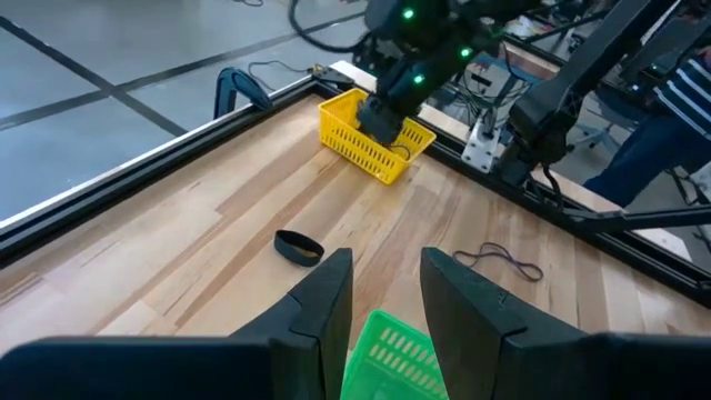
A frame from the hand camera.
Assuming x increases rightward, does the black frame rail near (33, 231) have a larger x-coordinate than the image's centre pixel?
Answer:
No
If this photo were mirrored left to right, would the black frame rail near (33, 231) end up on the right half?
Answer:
Yes
